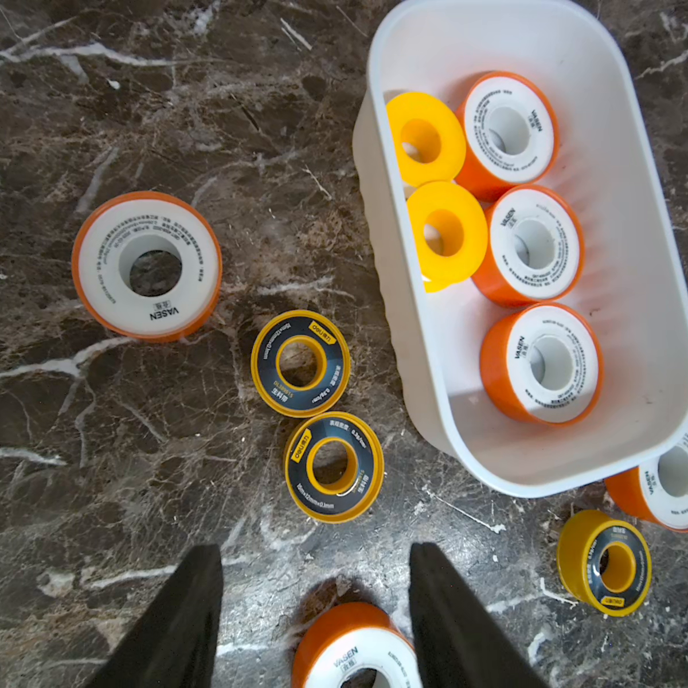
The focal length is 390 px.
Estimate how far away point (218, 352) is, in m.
0.22
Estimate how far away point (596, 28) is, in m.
0.22
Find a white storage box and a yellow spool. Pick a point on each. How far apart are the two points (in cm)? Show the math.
White storage box: pixel (441, 41), depth ≈ 23.0 cm
Yellow spool: pixel (598, 540), depth ≈ 24.2 cm
Offset in the image plane ≈ 30.3 cm
Depth offset = 24.2 - 23.0 = 1.2 cm
Total distance = √(offset in the image plane² + depth offset²) = √(30.3² + 1.2²) = 30.3 cm
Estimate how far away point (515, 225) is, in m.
0.24
